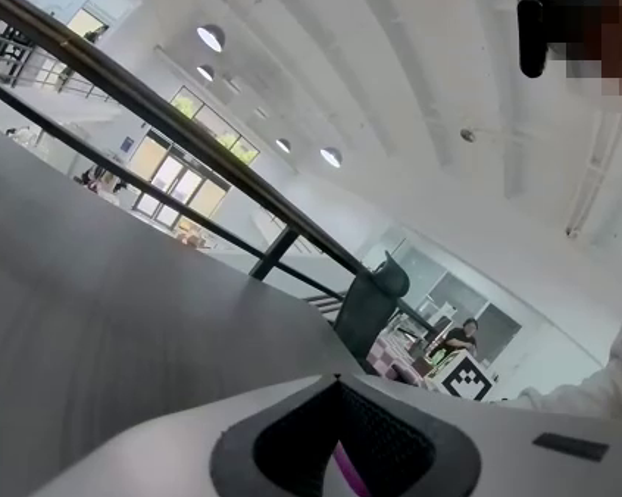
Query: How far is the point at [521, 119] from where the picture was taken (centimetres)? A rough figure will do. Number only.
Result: 190
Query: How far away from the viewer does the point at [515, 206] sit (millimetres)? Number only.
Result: 2882
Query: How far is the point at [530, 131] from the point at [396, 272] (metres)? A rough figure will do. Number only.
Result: 3.03
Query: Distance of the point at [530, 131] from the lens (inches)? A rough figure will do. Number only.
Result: 75
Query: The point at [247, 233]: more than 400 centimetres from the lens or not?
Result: Yes.
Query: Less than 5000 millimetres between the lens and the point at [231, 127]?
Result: No.
